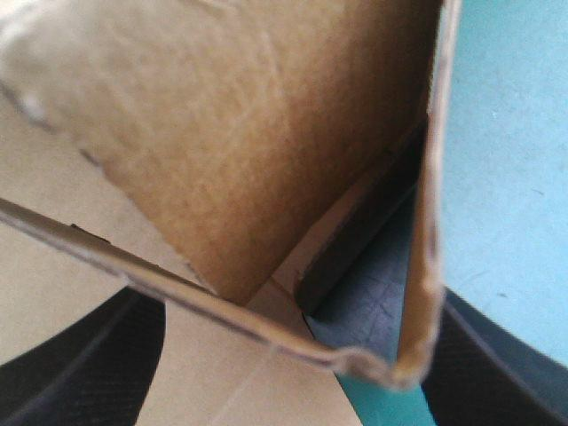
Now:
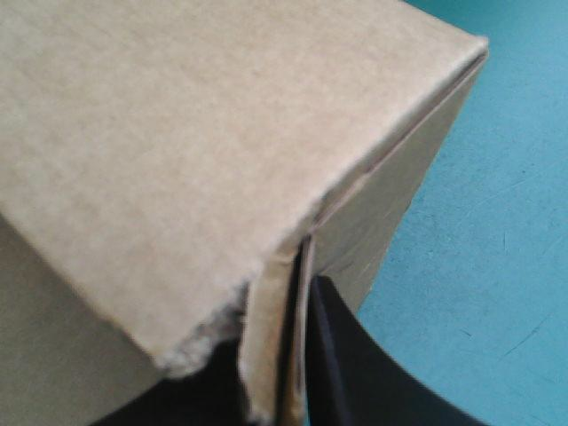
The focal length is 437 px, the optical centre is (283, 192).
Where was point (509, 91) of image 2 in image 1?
out of view
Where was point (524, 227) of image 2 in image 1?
out of view
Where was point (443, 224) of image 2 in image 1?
[502, 80]
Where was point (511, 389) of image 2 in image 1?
out of view
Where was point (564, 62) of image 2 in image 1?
out of view
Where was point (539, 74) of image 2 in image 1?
out of view
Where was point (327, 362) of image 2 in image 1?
on the gripper
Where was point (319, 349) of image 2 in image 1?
on the gripper
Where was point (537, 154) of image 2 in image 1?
out of view
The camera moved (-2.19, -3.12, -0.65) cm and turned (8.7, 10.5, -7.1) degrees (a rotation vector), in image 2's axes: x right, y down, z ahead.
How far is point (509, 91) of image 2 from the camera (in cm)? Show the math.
Match in image 1: out of view, so can't triangulate
Estimated depth: about 33.5 cm
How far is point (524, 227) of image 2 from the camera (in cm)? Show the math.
Match in image 1: out of view, so can't triangulate
Estimated depth: about 28.0 cm
